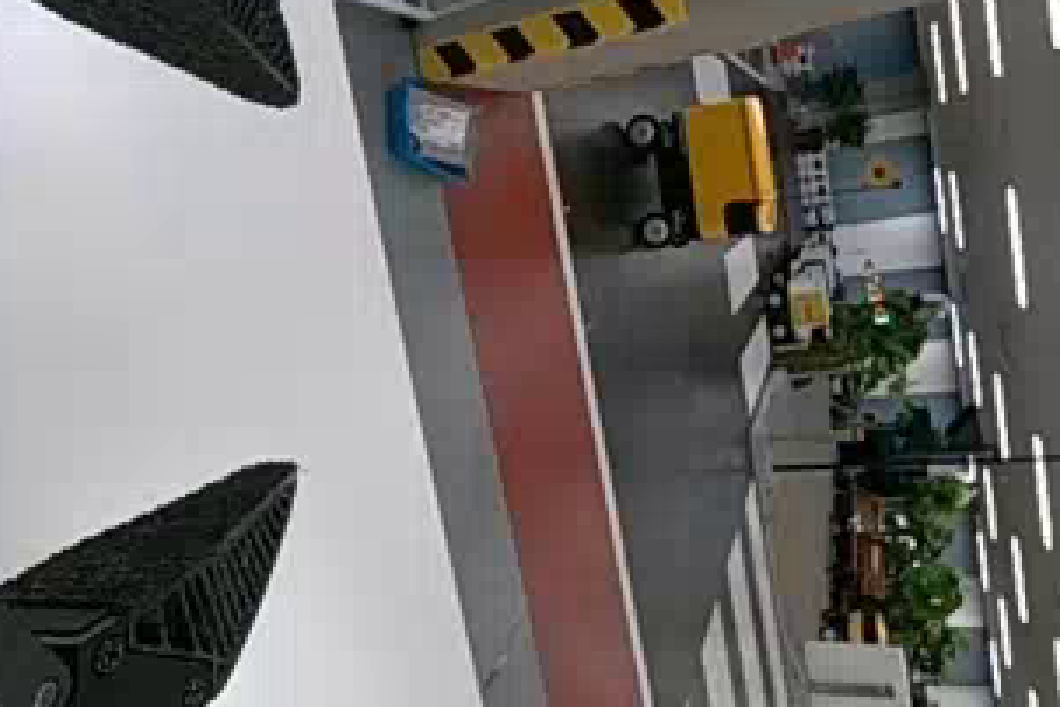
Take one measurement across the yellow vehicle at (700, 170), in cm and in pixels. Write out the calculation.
Actual size ~ 70.7 cm
Edges: (692, 109), (710, 240)
Size in pixels = sqrt((710 - 692)**2 + (240 - 109)**2) = 132 px
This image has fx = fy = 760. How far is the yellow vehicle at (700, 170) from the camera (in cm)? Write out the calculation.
Distance = focal length * actual size / size in pixels = 760 * 70.7 / 132 = 407.1 cm
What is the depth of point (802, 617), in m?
7.821
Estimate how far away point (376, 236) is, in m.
0.586
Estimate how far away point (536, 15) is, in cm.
206.9
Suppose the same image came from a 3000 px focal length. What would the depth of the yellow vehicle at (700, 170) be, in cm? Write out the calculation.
Distance = focal length * actual size / size in pixels = 3000 * 70.7 / 132 = 1606.8 cm
